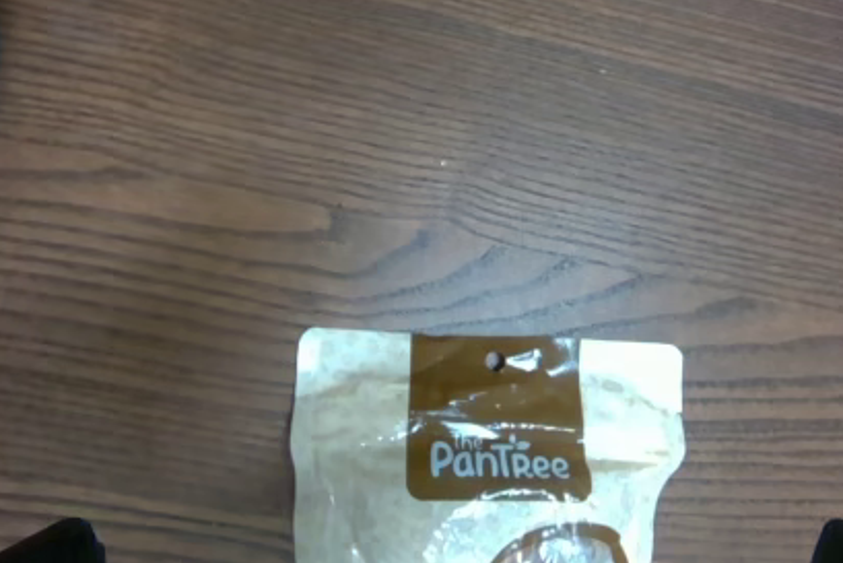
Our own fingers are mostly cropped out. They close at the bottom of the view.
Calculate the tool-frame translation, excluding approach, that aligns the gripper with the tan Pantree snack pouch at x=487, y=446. 1.6 cm right, 8.1 cm down.
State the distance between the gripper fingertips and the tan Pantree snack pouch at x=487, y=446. About 15.8 cm.
